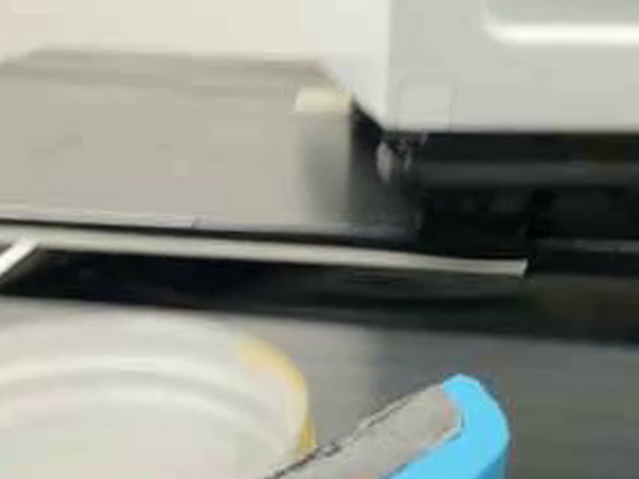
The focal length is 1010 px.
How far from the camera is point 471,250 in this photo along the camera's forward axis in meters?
0.40

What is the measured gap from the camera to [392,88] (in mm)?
380

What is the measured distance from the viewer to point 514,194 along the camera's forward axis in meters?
0.39

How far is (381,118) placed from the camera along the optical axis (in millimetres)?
387
